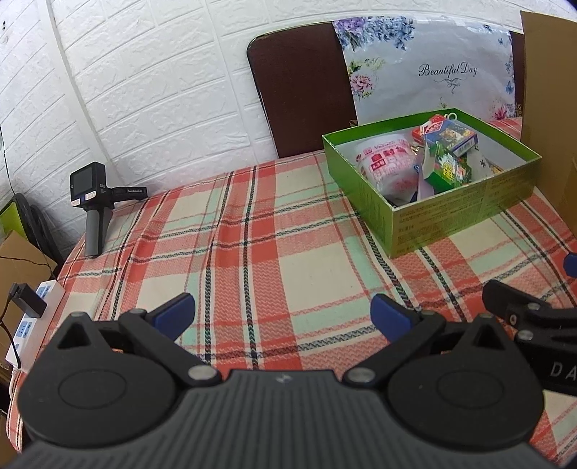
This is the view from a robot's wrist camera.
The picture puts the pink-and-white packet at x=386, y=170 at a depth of 0.29 metres.
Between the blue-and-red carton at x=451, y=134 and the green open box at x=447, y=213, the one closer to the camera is the green open box.
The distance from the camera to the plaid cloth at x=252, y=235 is 0.36 metres.
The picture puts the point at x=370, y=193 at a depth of 0.27 metres.
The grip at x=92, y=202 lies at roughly 0.42 metres from the camera.
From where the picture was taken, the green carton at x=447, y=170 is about 0.25 metres away.
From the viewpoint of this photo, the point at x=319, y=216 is 0.35 metres away.
